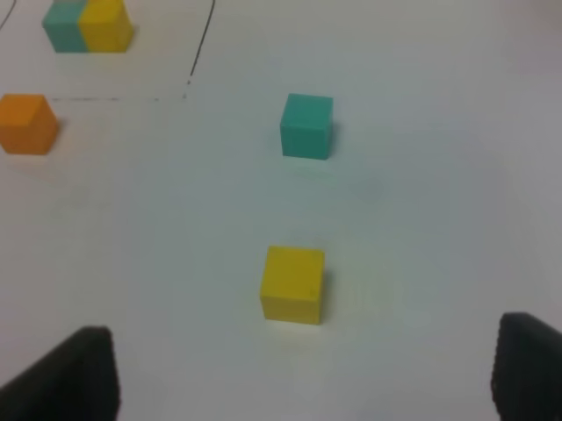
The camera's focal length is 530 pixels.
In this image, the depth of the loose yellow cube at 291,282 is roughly 12.6 in.
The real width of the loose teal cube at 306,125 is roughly 1.6 in.
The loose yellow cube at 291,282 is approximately 1.5 in in width.
